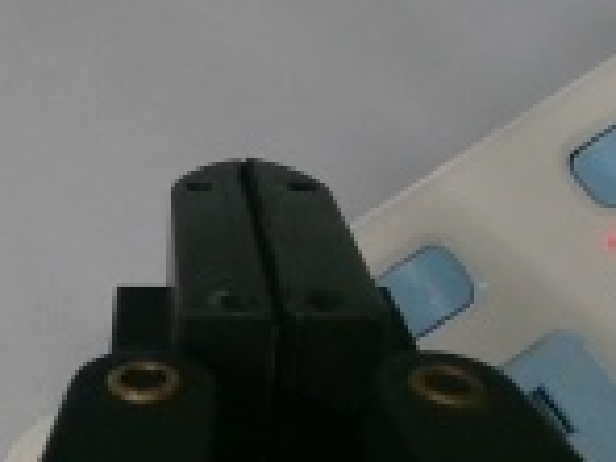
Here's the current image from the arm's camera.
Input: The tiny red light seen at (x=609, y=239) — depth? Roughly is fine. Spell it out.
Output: fifteen centimetres
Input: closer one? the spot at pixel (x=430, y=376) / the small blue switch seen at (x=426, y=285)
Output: the spot at pixel (x=430, y=376)
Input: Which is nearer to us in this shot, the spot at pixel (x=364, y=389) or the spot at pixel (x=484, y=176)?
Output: the spot at pixel (x=364, y=389)
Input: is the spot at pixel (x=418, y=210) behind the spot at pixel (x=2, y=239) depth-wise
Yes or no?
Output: no
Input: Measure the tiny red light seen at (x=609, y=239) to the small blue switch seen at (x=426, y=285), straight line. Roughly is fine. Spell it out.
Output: three centimetres
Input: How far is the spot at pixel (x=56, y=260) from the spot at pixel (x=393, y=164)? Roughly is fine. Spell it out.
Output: seven centimetres
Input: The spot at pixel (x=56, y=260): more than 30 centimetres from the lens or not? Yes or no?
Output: no
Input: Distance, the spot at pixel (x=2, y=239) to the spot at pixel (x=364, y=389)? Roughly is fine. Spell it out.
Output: twelve centimetres
